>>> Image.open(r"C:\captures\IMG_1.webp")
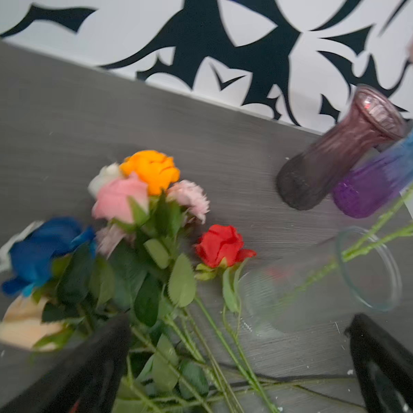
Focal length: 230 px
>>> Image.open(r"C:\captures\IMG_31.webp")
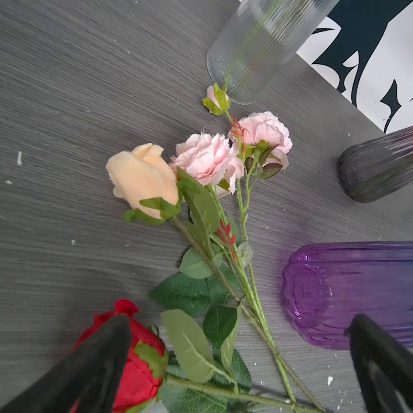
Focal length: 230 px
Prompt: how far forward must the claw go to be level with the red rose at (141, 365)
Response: Something like 20 millimeters.

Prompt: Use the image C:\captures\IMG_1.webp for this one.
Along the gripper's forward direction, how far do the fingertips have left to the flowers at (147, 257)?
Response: 148 millimeters more.

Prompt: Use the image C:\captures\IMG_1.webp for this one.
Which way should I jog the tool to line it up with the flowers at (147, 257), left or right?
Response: I'd say left.

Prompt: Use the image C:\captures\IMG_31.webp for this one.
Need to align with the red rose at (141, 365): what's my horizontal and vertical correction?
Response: Shift 56 millimeters to the left and 57 millimeters down.

